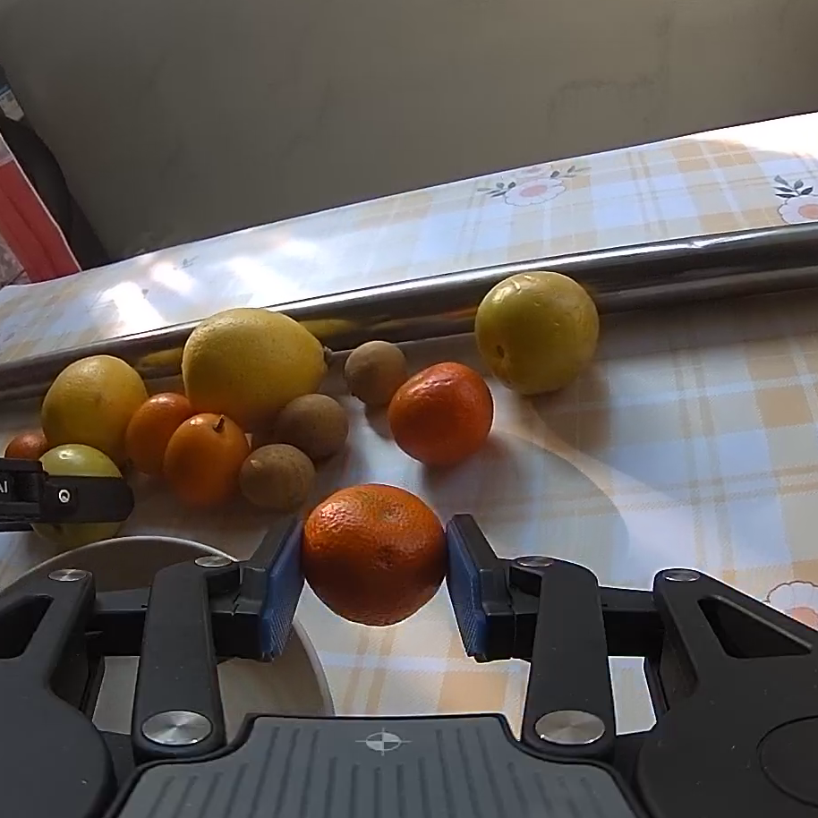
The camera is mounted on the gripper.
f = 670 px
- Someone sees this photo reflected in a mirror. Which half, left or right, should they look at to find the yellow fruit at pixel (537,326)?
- Left
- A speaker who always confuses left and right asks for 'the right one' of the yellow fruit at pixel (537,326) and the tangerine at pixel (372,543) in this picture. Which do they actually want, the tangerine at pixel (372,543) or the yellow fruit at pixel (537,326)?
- The tangerine
